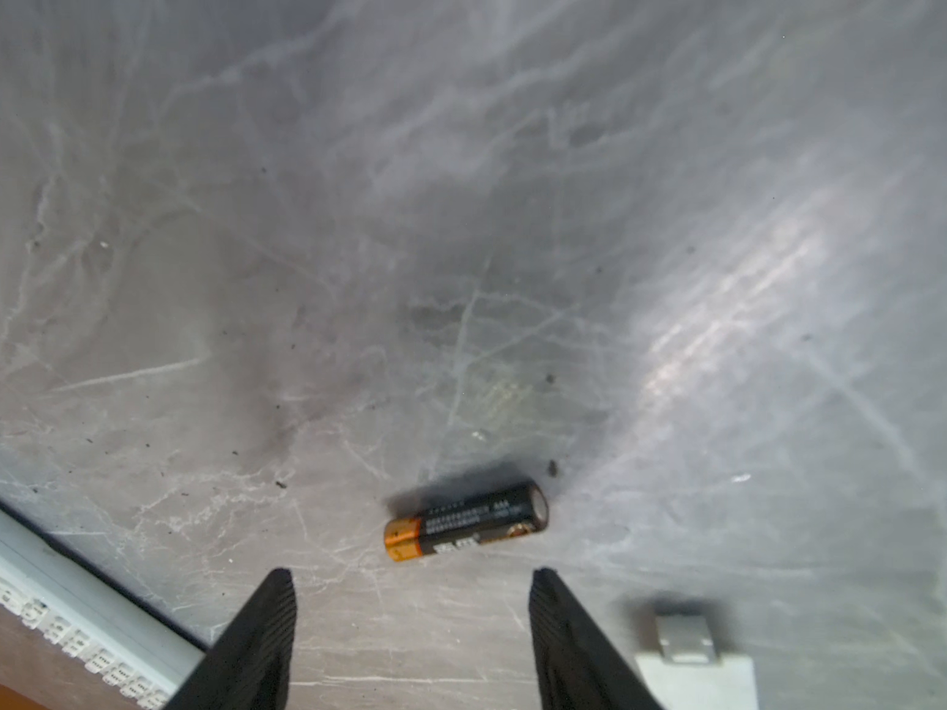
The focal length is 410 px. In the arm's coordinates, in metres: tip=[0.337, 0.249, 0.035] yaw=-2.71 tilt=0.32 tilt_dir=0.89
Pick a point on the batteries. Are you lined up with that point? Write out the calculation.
Batteries: at (465, 520)
Spot straight below the gripper: (428, 545)
Gap right in the image: about 0.009 m
Gap up in the image: about 0.010 m
Image right, in the arm's axes = (cos(yaw), sin(yaw)) = (cos(-2.71), sin(-2.71)) = (-0.908, -0.418)
Image up, in the arm's axes = (-sin(yaw), cos(yaw)) = (0.418, -0.908)
Move = gap right * image right + gap up * image up = 0.009 * (-0.908, -0.418) + 0.010 * (0.418, -0.908) = (-0.004, -0.013) m
Target = tip + move = (0.337, 0.249) + (-0.004, -0.013) = (0.333, 0.236) m
Length of the move = sqrt((-0.004)^2 + (-0.013)^2) = 0.014 m
Lined up (within 0.02 m)? 0.014 < 0.02, so yes
